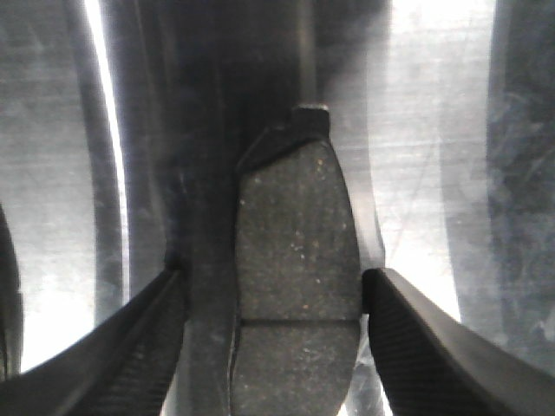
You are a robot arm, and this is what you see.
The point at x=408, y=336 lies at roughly 9.7 centimeters from the camera.
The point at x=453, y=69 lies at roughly 11.4 centimeters from the camera.
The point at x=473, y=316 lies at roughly 13.3 centimeters from the camera.
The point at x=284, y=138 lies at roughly 11.3 centimeters from the camera.
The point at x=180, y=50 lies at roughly 11.0 centimeters from the camera.
